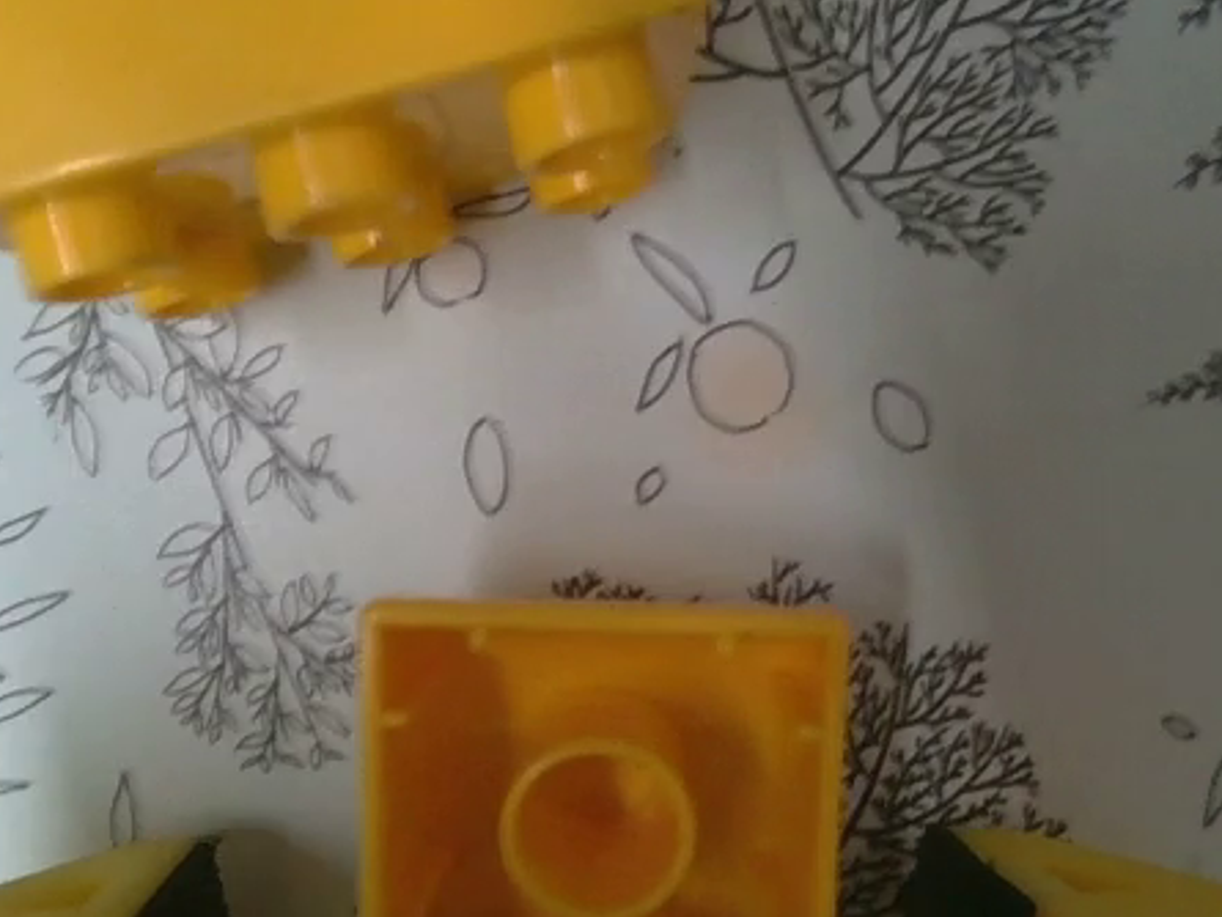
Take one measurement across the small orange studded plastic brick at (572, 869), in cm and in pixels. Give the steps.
Real size: about 3.1 cm
Edge pixels: (364, 867), (836, 872)
Apparent size = sqrt((836 - 364)^2 + (872 - 867)^2) = 472 px
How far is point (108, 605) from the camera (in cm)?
9.4
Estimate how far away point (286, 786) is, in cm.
9.5
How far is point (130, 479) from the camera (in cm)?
9.3
